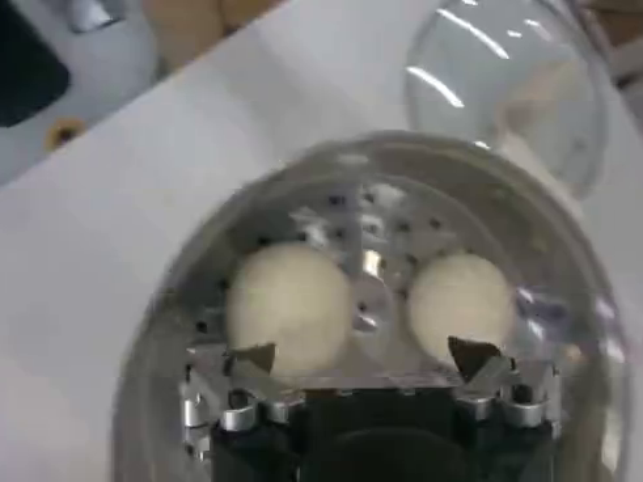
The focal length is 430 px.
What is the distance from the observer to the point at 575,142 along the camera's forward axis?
538 millimetres

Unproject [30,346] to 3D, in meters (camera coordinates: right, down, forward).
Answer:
(-0.239, 0.087, 0.361)

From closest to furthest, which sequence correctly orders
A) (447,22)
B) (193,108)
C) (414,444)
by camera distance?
(414,444) → (193,108) → (447,22)

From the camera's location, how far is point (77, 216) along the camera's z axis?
1.249 ft

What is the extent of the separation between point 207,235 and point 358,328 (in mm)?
132

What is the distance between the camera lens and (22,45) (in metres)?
0.803

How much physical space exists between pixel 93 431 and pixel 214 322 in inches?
8.10

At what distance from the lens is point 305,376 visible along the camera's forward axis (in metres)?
0.241

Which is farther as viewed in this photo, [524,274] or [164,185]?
[164,185]

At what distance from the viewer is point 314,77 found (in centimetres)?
45.3

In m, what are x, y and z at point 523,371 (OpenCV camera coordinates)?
(0.066, 0.043, 0.135)

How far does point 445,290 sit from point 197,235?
15.6 centimetres

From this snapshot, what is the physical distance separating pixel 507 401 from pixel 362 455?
0.050m

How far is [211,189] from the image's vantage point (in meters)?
0.413

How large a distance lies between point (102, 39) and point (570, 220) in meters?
0.917

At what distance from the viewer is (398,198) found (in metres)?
0.294

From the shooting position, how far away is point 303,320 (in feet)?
0.755

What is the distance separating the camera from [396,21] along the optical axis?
484 mm

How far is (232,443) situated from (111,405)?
31.8cm

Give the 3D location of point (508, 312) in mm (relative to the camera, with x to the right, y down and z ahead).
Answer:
(118, 45, 262)

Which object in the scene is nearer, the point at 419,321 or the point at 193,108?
the point at 419,321

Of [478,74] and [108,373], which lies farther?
[478,74]

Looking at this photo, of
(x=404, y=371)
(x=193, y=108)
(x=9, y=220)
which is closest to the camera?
(x=404, y=371)
